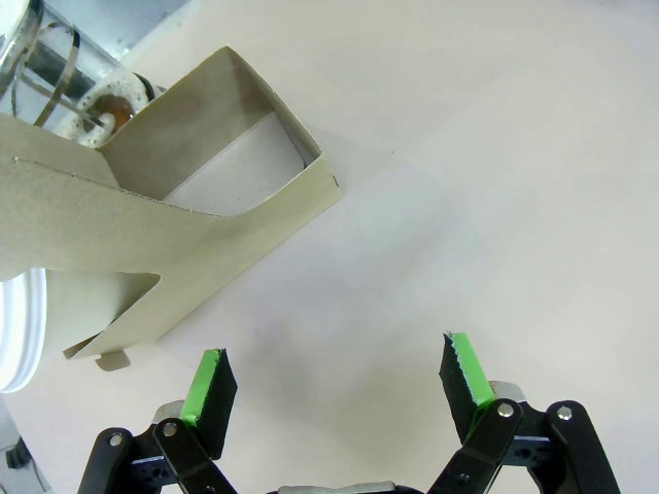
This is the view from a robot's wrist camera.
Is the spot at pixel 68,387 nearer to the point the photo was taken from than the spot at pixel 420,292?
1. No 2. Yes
1.
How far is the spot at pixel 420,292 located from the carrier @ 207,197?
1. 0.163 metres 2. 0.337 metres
1.
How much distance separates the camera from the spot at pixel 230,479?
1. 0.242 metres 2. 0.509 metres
1.
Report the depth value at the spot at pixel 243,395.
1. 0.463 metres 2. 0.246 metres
2.
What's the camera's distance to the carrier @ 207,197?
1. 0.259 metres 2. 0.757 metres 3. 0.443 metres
1.
